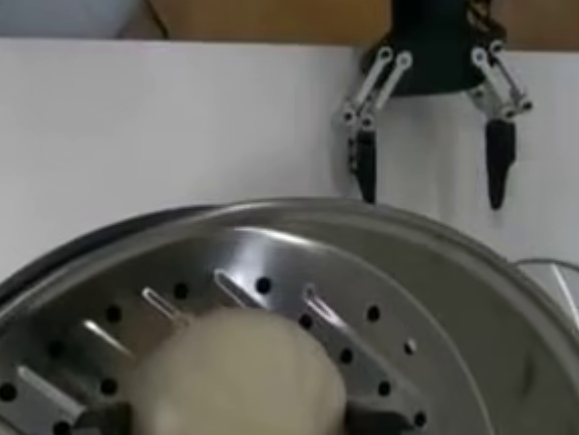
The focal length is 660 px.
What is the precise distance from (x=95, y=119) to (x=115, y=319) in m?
0.192

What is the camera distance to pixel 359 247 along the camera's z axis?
27.4cm

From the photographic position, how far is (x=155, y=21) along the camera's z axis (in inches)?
47.38

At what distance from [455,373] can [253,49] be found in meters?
0.259

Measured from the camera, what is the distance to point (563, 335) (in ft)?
0.824

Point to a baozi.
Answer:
(233,393)

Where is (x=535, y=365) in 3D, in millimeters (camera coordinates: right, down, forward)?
(97, 59, 270)

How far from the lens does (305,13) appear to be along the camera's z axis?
1.350 m

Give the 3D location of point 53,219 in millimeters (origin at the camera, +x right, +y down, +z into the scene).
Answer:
(-143, 1, 382)

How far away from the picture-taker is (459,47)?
0.474 m

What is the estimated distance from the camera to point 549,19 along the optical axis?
5.464 ft

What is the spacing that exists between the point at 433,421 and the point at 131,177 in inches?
8.97

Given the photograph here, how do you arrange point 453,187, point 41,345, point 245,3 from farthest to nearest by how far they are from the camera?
1. point 245,3
2. point 453,187
3. point 41,345

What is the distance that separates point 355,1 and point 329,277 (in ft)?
3.995

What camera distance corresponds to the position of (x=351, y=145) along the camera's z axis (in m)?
0.475

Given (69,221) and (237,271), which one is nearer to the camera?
(237,271)

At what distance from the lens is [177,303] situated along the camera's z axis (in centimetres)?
25.5

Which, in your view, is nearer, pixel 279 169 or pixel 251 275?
pixel 251 275
